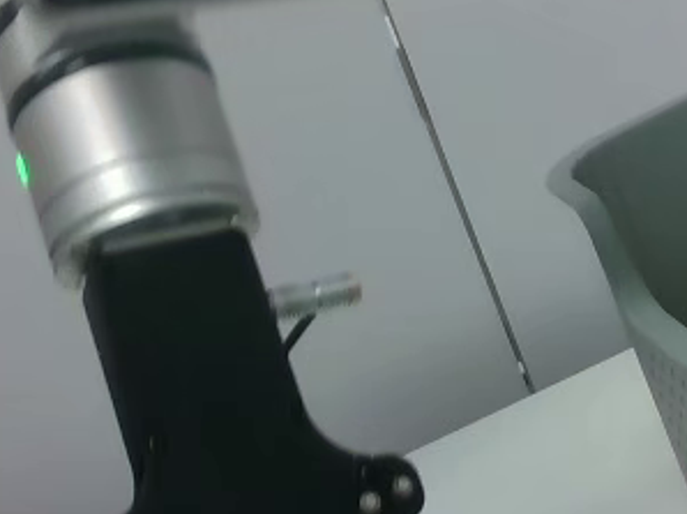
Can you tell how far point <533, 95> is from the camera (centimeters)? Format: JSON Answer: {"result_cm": 84.8}
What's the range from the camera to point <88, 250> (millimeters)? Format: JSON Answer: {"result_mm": 361}
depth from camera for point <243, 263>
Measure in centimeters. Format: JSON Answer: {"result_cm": 36.6}
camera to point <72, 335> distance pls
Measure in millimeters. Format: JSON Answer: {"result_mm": 878}
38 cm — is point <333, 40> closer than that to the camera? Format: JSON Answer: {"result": false}
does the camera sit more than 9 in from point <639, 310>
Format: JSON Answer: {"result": true}
